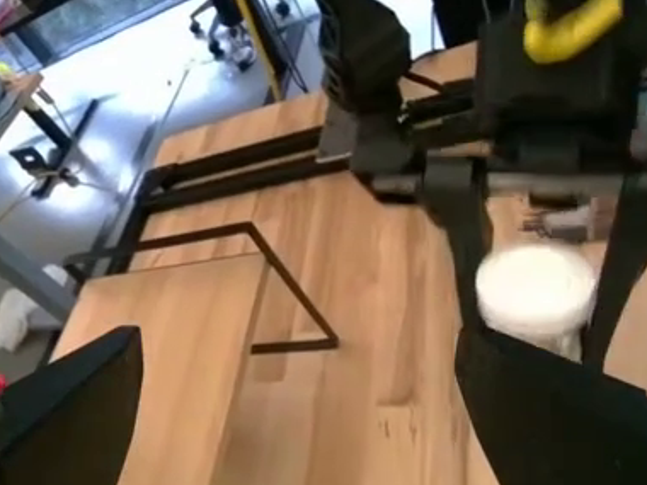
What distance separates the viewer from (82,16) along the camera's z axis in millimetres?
3770

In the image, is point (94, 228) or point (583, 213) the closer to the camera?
point (583, 213)

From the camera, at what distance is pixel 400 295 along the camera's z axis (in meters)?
0.550

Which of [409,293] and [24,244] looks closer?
[409,293]

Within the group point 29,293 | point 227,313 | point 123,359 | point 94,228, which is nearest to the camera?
point 123,359

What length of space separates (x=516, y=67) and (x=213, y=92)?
2709 millimetres

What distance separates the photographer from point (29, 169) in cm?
303.4

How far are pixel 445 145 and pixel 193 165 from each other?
37.3 cm

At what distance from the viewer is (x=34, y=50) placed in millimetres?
3950

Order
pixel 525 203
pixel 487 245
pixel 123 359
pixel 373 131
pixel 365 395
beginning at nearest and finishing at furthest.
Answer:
pixel 123 359 < pixel 487 245 < pixel 365 395 < pixel 525 203 < pixel 373 131

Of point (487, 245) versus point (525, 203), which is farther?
point (525, 203)

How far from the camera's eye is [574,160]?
0.836ft

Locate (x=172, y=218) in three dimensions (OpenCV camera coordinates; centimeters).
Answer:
(-21.9, -3.5, 77.7)

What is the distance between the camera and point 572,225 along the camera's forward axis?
1.710 ft

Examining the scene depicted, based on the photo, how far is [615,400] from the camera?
78 mm

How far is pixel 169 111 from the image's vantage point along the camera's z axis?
2.848 m

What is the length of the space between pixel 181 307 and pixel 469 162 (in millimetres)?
252

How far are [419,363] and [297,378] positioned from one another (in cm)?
11.7

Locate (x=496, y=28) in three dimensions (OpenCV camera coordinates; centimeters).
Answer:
(6.5, -8.2, 22.4)

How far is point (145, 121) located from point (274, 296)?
2.562m

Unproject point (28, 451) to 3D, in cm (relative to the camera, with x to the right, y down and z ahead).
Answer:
(-3.4, 2.4, 5.9)

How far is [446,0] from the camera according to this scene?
3.202 ft

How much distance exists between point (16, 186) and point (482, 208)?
11.037ft
